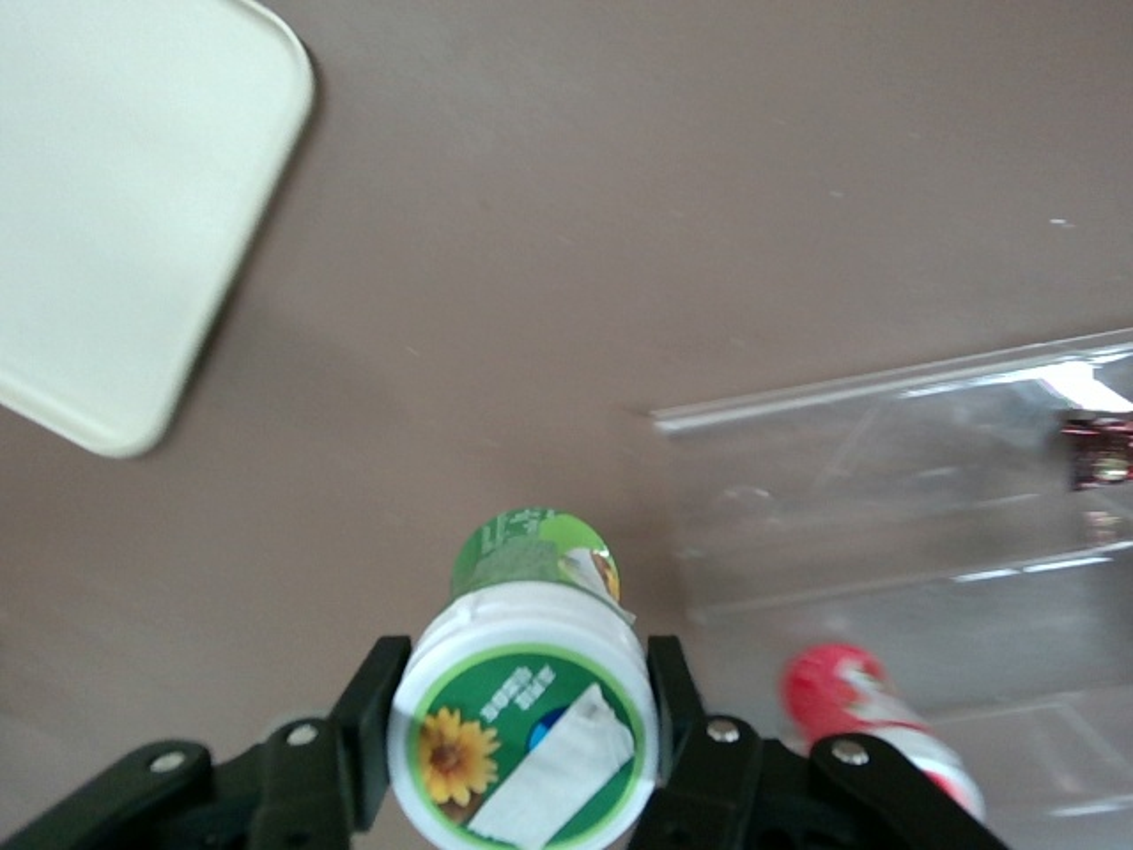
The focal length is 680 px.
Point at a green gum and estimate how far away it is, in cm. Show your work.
Pixel: (521, 707)
Opposite edges: (400, 679), (648, 679)
Span in pixels = 648 - 400 = 248 px
Actual span: about 4.7 cm
Depth = focal length * actual span / span in pixels = 680 * 4.7 / 248 = 12.9 cm
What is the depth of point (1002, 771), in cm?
45.0
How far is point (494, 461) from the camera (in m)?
0.409
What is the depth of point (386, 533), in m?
0.421
